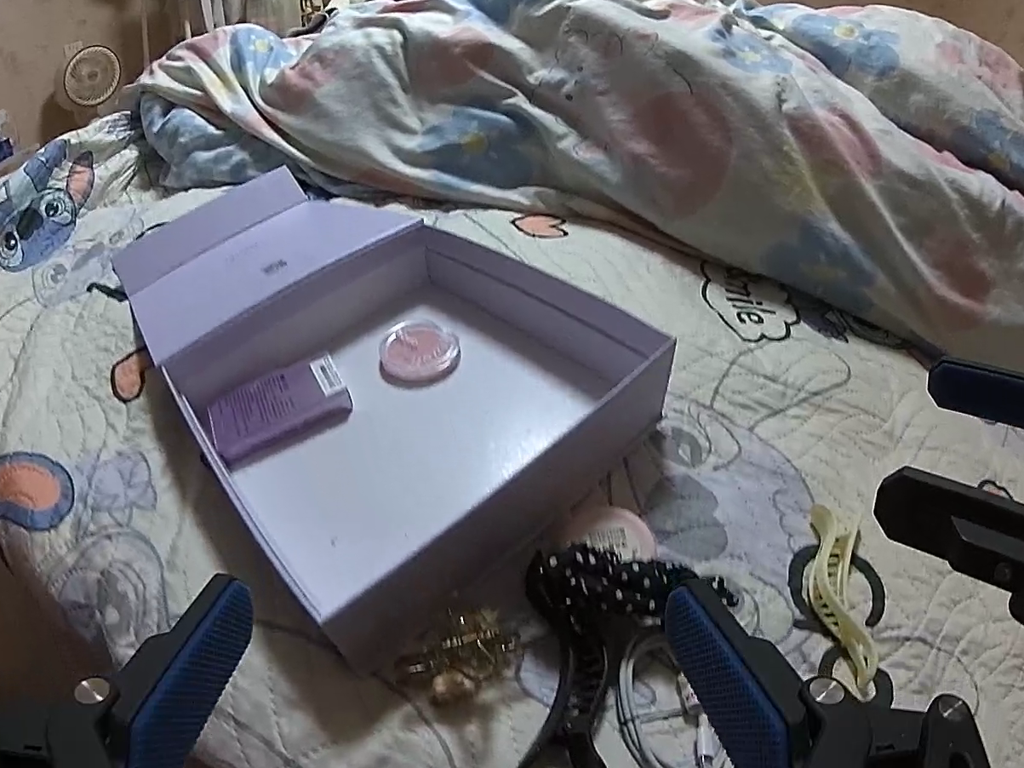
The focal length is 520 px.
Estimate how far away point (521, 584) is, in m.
0.24
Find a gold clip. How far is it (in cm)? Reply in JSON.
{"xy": [457, 656], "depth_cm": 19.4}
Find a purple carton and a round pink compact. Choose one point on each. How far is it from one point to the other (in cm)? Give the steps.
Purple carton: pixel (279, 409), depth ≈ 31.4 cm
Round pink compact: pixel (420, 354), depth ≈ 34.2 cm
Gap in the image plane ≈ 9.4 cm
Depth gap = 34.2 - 31.4 = 2.8 cm
Distance = sqrt(gap in the image plane^2 + depth gap^2) = sqrt(9.4^2 + 2.8^2) = 9.8 cm
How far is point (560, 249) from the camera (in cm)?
44.0
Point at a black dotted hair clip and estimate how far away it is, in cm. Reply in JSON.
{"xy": [592, 605], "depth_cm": 20.2}
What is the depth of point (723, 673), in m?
0.08
